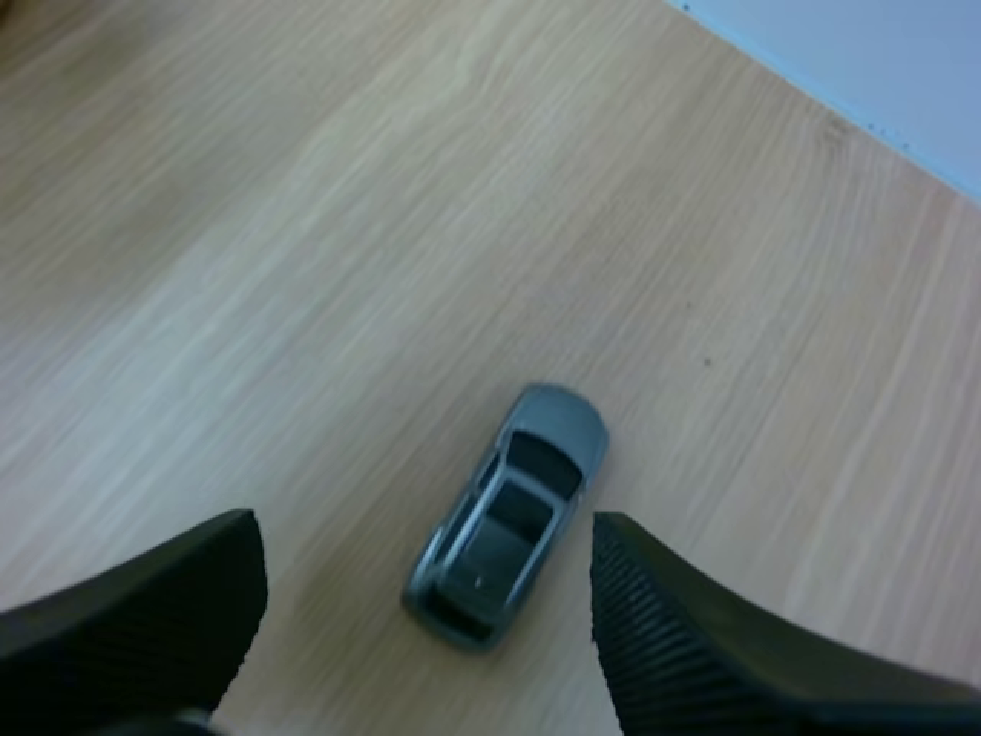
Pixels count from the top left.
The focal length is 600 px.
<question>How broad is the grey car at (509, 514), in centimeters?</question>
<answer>2.4 centimeters</answer>
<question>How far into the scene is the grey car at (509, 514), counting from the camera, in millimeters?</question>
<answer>134 millimeters</answer>
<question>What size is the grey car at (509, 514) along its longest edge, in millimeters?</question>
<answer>66 millimeters</answer>
